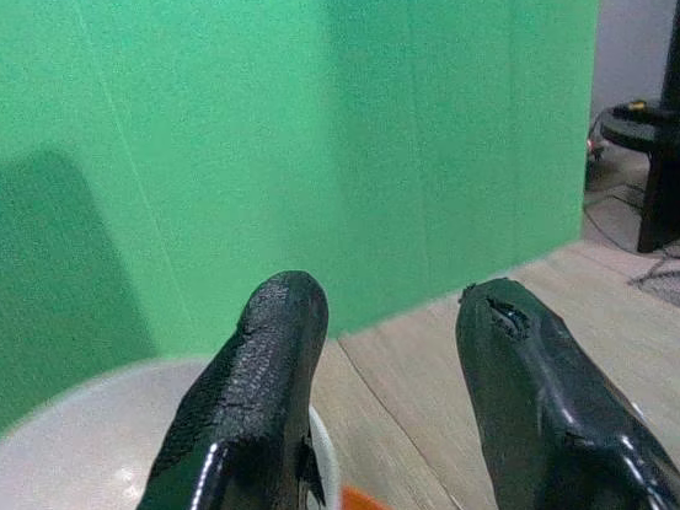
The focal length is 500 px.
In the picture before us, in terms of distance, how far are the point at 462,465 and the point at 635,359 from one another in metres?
0.146

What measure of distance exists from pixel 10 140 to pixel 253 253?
0.486ft

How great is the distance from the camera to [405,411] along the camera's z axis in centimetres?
33.0

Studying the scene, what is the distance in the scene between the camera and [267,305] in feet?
0.251

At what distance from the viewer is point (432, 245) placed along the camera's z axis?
1.300ft

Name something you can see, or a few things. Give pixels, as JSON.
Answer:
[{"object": "shallow white bowl", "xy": [67, 456]}]

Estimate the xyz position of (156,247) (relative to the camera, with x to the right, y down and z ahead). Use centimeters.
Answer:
(-11.3, -0.4, 31.4)

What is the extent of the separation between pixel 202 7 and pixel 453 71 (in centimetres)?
16.9

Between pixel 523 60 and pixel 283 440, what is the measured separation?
1.221 ft

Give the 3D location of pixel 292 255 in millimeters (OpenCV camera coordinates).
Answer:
(-33, 0, 352)

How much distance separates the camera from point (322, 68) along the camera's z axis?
0.311m

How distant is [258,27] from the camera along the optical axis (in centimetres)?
28.8

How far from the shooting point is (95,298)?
0.310 meters

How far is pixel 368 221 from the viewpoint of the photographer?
365mm

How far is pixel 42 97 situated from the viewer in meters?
0.261
